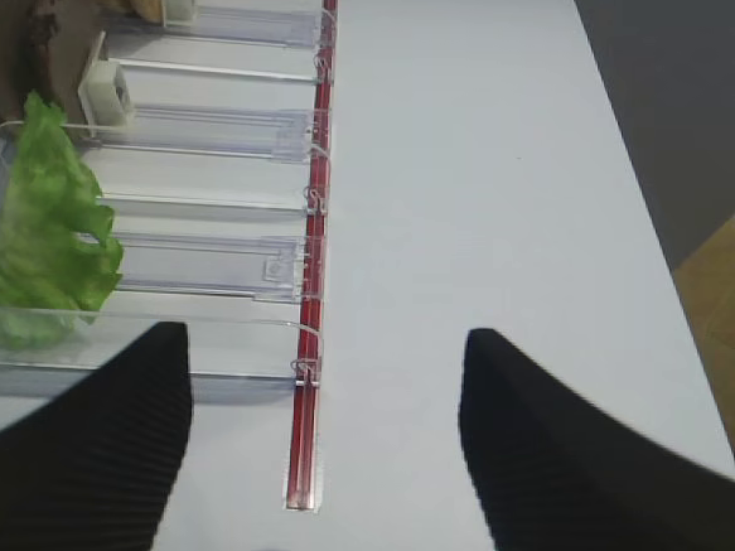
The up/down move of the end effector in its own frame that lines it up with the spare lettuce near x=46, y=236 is 3.3 cm down.
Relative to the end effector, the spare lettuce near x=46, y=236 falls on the left.
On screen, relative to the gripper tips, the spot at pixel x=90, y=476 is lower.
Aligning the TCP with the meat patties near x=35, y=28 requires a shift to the left.
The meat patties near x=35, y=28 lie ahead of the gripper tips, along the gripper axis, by 22.0 cm.
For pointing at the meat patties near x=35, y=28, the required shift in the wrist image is up.
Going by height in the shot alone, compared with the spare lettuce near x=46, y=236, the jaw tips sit lower.
